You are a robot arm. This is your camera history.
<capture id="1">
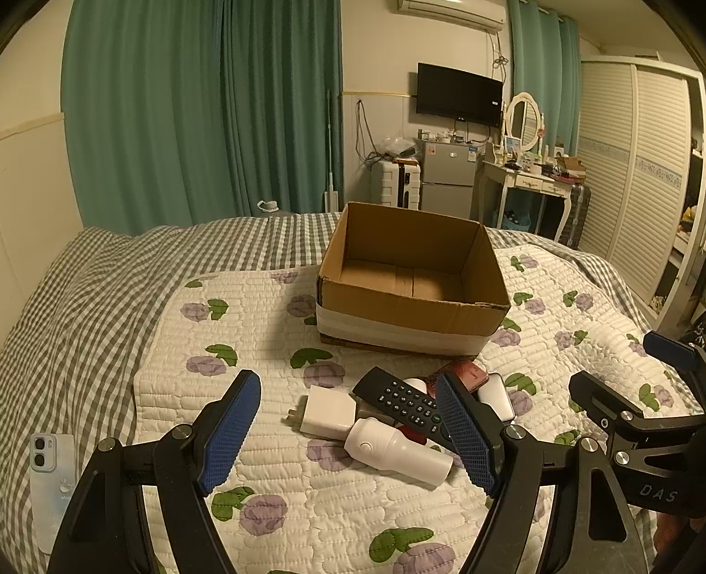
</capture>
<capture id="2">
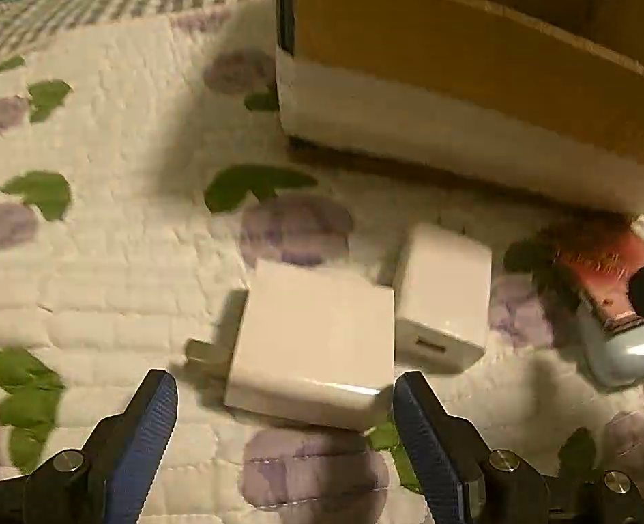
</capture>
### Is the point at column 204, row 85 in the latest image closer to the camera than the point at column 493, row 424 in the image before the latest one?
No

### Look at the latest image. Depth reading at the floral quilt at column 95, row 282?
14.7 centimeters

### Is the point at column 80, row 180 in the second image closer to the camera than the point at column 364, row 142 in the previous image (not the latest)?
Yes

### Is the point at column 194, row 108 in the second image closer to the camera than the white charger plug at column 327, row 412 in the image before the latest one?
Yes

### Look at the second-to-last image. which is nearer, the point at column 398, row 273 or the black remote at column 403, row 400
The black remote at column 403, row 400

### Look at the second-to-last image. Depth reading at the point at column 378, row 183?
188.5 centimeters

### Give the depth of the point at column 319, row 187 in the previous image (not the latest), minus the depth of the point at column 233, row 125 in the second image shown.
204.0 centimeters

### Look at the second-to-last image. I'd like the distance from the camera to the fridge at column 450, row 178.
182.0 centimeters

